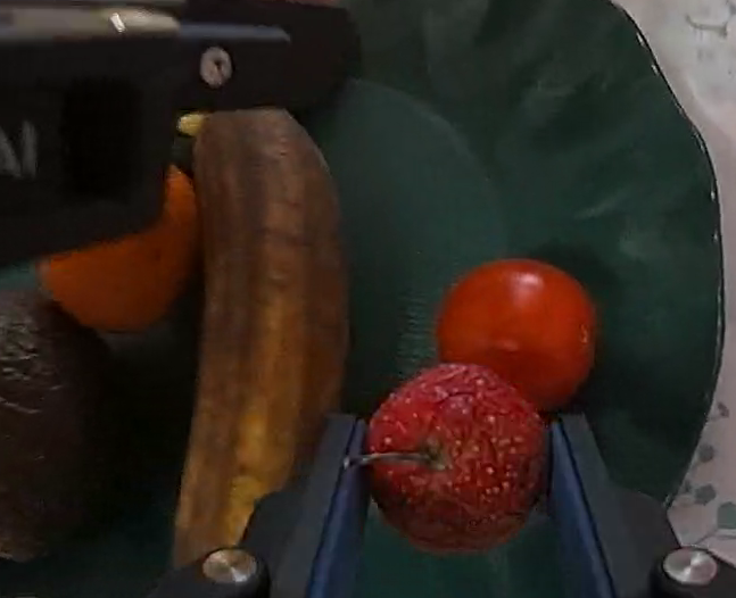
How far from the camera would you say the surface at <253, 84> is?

The depth of the surface at <253, 84> is 9.8 cm.

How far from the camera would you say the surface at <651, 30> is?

The depth of the surface at <651, 30> is 18.6 cm.

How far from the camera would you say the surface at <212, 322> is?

The depth of the surface at <212, 322> is 15.4 cm.

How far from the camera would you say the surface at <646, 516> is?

The depth of the surface at <646, 516> is 9.0 cm.

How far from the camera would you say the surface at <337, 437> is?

The depth of the surface at <337, 437> is 11.4 cm.

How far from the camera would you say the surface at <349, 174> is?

The depth of the surface at <349, 174> is 19.5 cm.

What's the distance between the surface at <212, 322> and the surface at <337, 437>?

As the crow flies, the surface at <212, 322> to the surface at <337, 437> is 5.3 cm.

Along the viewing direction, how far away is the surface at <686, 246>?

From where the picture was taken, the surface at <686, 246> is about 14.2 cm away.

